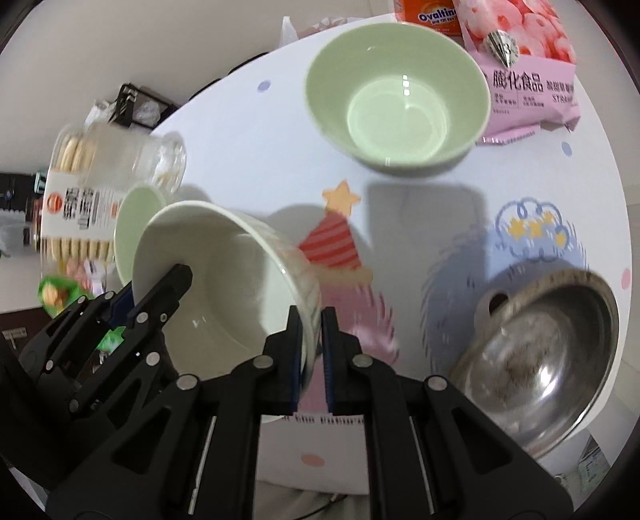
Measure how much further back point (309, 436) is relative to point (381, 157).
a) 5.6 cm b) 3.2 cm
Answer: b
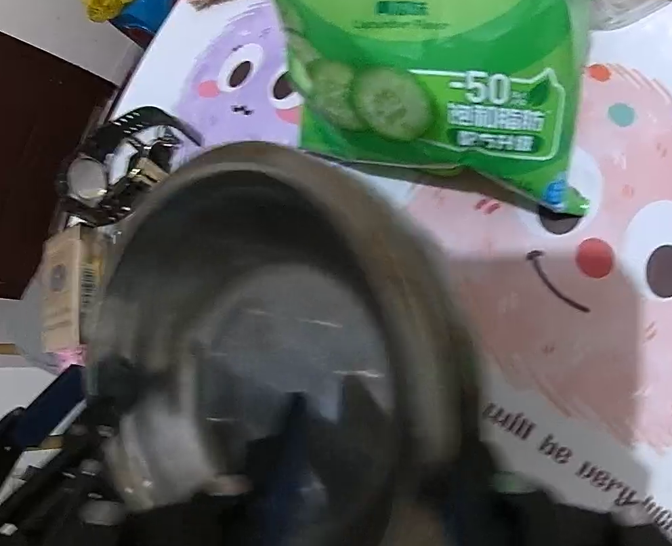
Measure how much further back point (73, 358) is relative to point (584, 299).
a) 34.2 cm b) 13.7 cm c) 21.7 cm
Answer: b
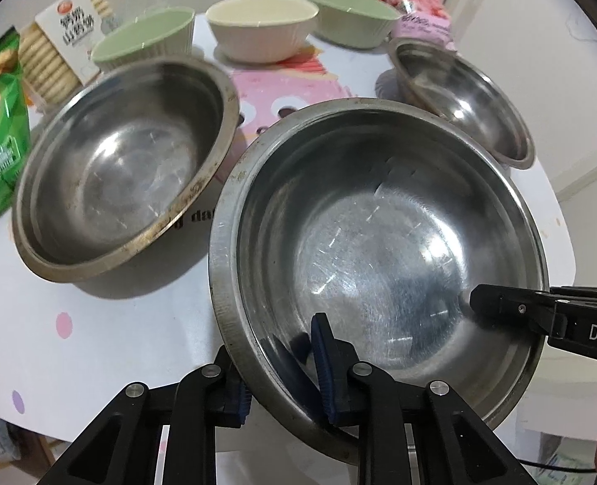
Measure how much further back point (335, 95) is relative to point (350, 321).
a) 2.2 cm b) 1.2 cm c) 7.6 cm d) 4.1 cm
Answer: c
